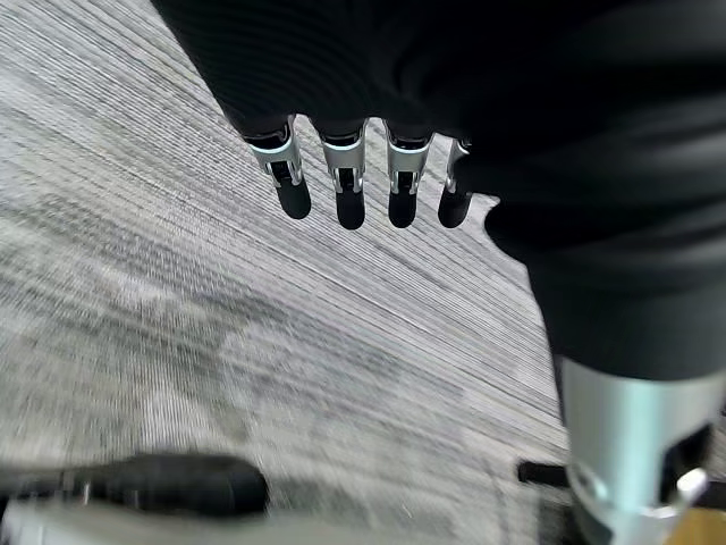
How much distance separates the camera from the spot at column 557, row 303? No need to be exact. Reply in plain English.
The spot at column 557, row 303 has a depth from the camera of 6 cm.
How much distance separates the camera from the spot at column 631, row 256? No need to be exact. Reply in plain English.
The spot at column 631, row 256 has a depth from the camera of 5 cm.
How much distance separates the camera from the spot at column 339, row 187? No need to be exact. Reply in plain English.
The spot at column 339, row 187 has a depth from the camera of 18 cm.
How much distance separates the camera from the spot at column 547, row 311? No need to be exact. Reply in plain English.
The spot at column 547, row 311 has a depth from the camera of 7 cm.
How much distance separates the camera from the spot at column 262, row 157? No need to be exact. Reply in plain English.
The spot at column 262, row 157 has a depth from the camera of 13 cm.
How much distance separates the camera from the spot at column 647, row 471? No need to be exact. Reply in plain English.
The spot at column 647, row 471 has a depth from the camera of 7 cm.
